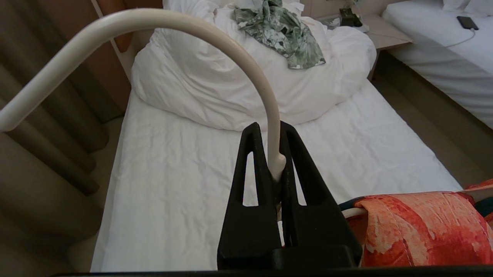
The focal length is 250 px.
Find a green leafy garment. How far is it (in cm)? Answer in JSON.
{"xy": [280, 32], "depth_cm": 90.6}
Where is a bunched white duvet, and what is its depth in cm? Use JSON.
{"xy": [216, 85], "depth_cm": 97.8}
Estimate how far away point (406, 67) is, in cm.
181.2
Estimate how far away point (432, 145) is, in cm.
160.5
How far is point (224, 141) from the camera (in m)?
1.03
